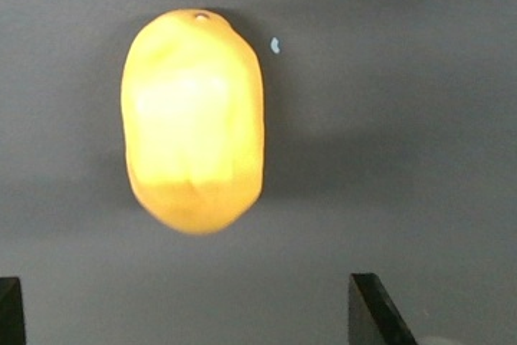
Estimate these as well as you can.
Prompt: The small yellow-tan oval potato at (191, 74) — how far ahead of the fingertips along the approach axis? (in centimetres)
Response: Approximately 3.7 cm.

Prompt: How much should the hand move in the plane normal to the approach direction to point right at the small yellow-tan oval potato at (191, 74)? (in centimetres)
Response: Left: 0.1 cm, up: 6.9 cm.

